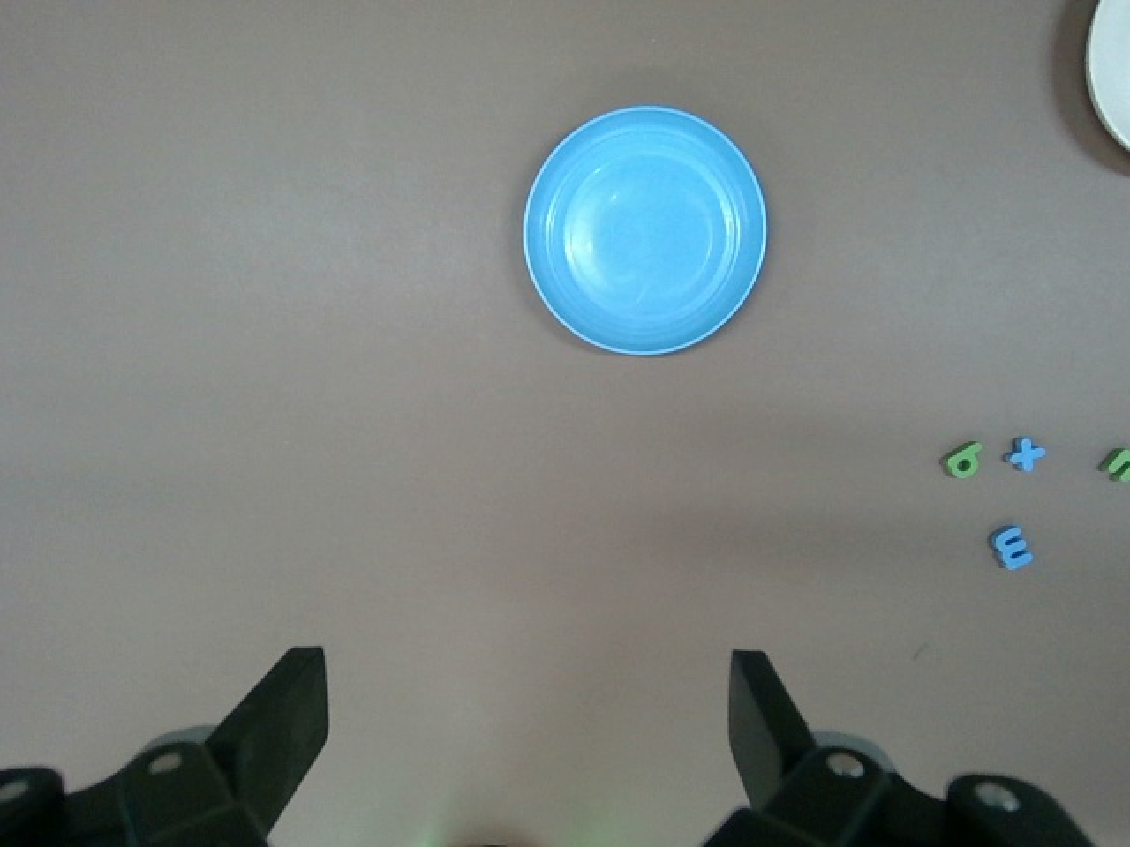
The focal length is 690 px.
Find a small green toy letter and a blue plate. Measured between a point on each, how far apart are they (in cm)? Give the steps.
Small green toy letter: pixel (959, 463), depth: about 60.3 cm
Blue plate: pixel (645, 210), depth: about 57.9 cm
Difference in the image plane: about 35.5 cm
Depth difference = 60.3 - 57.9 = 2.4 cm
Total distance = sqrt(difference in the image plane^2 + depth difference^2) = sqrt(35.5^2 + 2.4^2) = 35.6 cm
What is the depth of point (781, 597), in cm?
63.4
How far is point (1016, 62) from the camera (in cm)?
55.5
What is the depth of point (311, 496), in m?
0.636
